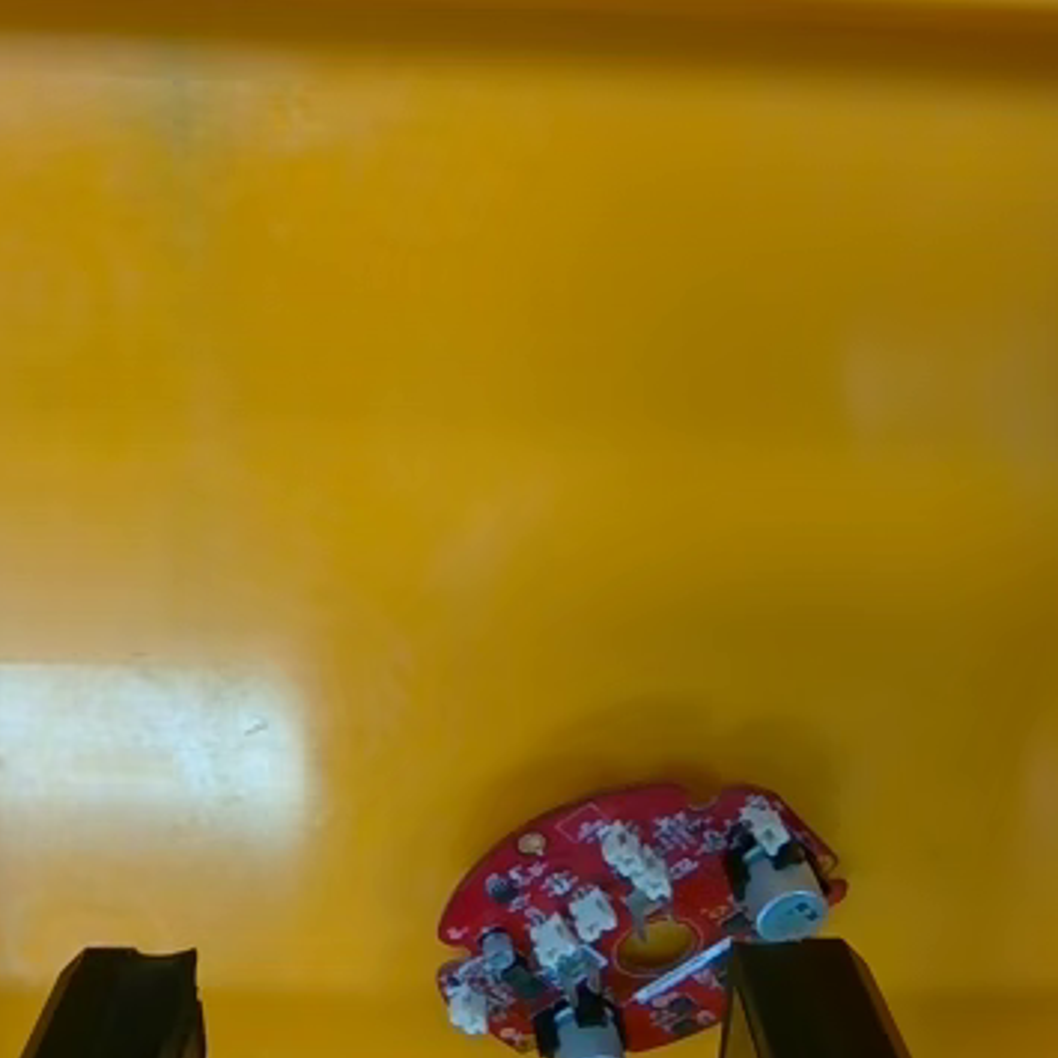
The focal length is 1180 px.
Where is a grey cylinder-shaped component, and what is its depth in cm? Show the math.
Location: (776, 901)
Edges: (746, 898), (824, 898)
Apparent size = 824 - 746 = 78 px
Real size ≈ 1.6 cm
Distance = focal length · real size / apparent size = 1180 · 1.6 / 78 = 24.2 cm
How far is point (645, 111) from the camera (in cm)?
20.8
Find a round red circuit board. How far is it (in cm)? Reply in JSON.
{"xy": [529, 874], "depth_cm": 25.2}
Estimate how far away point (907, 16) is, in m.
0.151
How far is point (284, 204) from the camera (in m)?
0.211
